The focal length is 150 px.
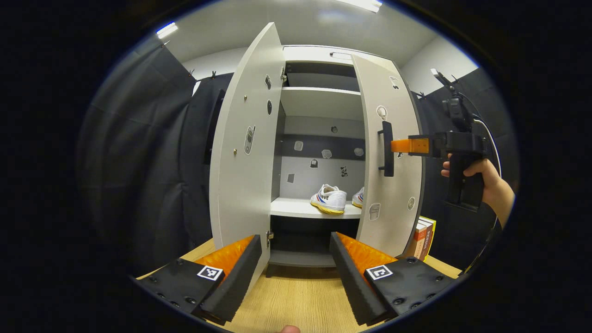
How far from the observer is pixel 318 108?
57.1 cm

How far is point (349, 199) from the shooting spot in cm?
66.9

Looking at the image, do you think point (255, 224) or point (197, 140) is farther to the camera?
point (197, 140)

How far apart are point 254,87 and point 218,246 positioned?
268mm

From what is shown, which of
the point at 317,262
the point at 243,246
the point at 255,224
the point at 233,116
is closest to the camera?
the point at 243,246

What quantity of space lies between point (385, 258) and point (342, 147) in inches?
25.45

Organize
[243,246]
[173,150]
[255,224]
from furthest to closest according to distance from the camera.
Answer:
[173,150]
[255,224]
[243,246]

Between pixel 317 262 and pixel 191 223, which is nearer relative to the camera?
pixel 317 262

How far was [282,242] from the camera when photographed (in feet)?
1.63

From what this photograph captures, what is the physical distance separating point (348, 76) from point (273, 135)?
454 mm

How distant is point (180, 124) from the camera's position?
67.1 centimetres

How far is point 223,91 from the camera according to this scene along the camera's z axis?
84.2 centimetres

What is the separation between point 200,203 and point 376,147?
0.98 metres

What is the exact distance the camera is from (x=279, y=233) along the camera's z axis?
1.897 ft

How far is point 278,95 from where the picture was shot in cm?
38.3

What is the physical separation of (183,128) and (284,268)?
1.01 m

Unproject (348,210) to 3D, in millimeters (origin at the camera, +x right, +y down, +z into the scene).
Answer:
(164, 147, 423)

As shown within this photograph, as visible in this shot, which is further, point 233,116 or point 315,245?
point 315,245

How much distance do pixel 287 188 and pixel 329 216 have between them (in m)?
0.33

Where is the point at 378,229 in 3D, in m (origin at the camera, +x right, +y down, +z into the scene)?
(0.195, 0.161, 0.284)

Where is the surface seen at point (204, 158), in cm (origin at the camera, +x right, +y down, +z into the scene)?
(-59.1, -7.6, 82.9)

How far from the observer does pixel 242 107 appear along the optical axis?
178 millimetres

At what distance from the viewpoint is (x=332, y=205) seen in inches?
14.30
